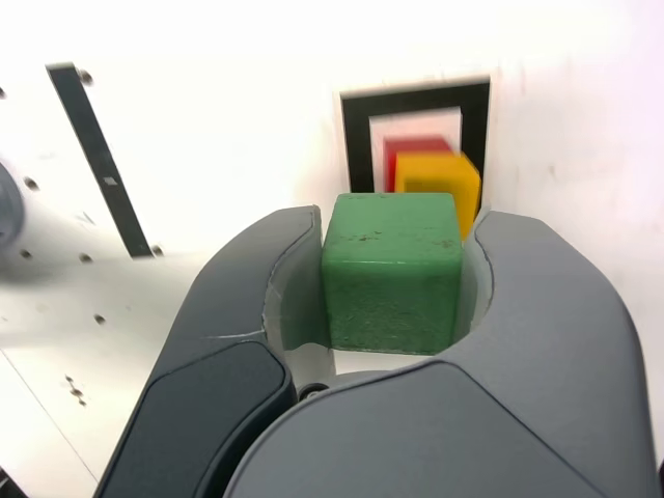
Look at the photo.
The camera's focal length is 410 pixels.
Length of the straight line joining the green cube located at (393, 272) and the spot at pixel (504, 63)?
21.1 centimetres
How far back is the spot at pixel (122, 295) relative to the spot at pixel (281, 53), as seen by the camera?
10.3 centimetres
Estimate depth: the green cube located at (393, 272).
11.3 centimetres
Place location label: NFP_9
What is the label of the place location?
The place location label is NFP_9.
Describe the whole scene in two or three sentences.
The view looks past two grey gripper fingers that have a green block between them. Beyond them, a yellow block and a red block sit by a black square outline on a bright white surface. On the left there is a black strip, several small dark holes or spots, and part of a round grey object at the edge.
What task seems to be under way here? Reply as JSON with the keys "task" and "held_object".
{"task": "moving blocks to or from a black square outline", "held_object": "green block"}
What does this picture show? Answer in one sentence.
A grey two-fingered gripper holds a green block above a white surface, with a yellow block, a red block and a black square outline behind it.
